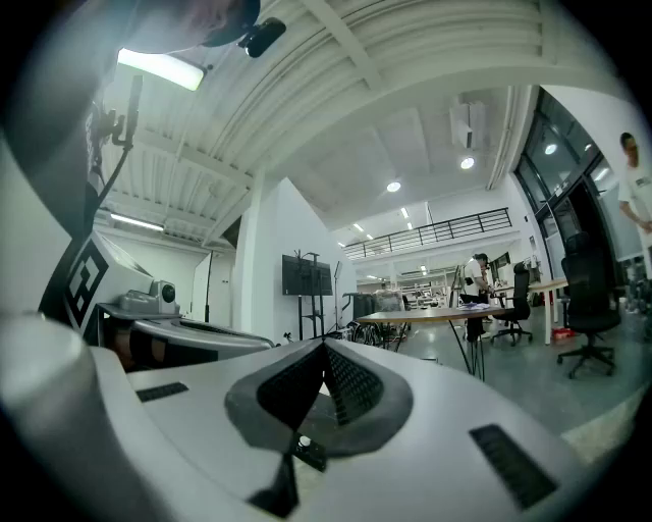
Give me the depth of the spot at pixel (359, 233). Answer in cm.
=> 858.3 centimeters
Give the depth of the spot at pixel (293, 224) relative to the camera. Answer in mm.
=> 3005 millimeters
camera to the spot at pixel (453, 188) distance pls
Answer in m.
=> 4.955 meters
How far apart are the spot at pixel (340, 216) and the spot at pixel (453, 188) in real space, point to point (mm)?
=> 5341 millimeters
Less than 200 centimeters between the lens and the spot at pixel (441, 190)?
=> no
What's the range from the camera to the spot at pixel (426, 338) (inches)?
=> 100.3 inches
